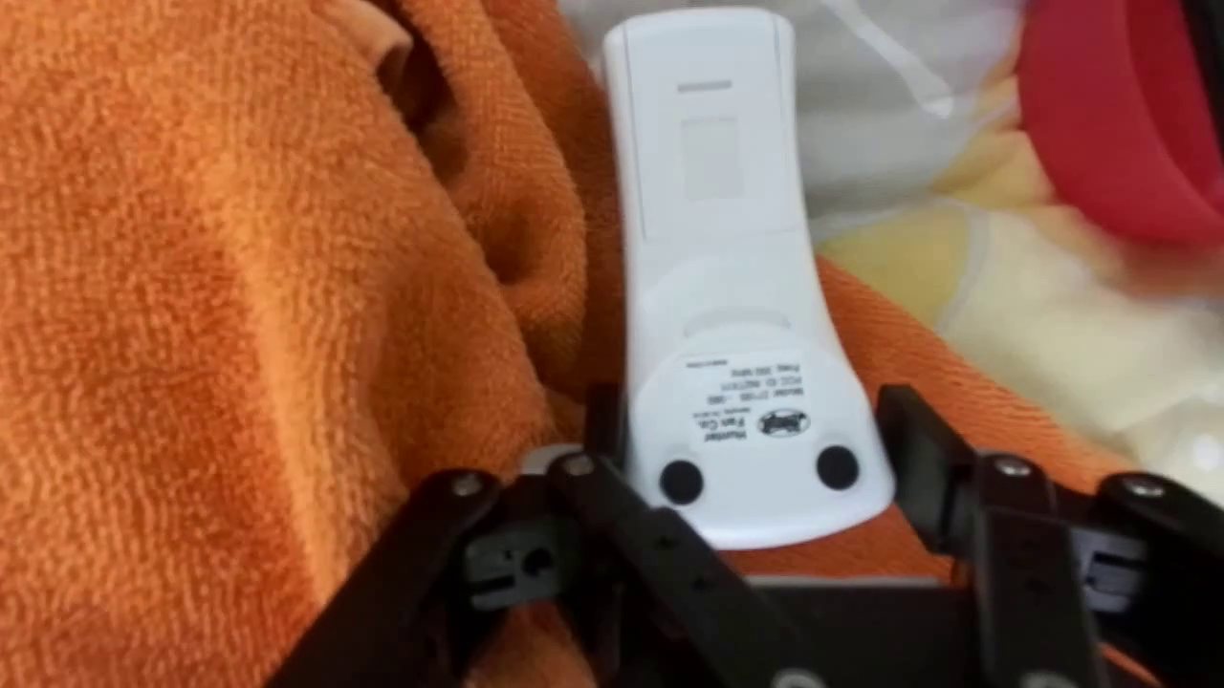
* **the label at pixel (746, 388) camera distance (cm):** 14.7
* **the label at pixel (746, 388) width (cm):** 2.5
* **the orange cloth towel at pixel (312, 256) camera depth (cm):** 11.5
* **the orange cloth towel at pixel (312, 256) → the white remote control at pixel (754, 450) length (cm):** 9.0
